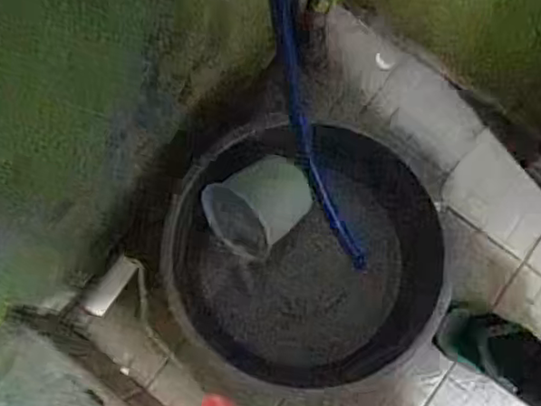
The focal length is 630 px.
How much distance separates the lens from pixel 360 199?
98.0cm

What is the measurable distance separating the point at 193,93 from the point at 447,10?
0.518 metres

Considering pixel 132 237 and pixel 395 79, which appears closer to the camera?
pixel 132 237

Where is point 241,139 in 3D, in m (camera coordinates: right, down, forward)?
(-0.044, -0.097, 0.948)

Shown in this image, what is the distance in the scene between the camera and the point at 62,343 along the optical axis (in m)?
1.034

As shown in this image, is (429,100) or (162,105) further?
(429,100)

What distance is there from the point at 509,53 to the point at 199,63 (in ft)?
1.672

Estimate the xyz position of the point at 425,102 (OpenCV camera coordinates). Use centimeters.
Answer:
(28.6, -18.5, 116.2)

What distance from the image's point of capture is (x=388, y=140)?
43.53 inches

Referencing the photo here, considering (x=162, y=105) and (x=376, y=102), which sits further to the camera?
(x=376, y=102)

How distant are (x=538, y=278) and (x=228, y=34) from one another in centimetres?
68.9

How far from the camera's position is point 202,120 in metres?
0.917

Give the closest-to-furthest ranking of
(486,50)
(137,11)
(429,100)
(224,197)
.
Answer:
(137,11)
(224,197)
(486,50)
(429,100)

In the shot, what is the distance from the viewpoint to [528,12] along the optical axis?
3.068ft

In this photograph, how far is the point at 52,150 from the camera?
892 millimetres

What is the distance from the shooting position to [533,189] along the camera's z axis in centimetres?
111.8

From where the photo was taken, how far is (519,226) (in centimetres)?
111.6

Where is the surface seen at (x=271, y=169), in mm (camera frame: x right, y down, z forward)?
(1, -52, 961)

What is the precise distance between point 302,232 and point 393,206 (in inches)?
5.89

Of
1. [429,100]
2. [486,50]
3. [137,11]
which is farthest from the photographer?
[429,100]

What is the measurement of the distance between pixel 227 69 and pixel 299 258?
325mm

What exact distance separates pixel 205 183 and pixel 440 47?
537 millimetres

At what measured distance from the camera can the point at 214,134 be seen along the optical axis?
934mm
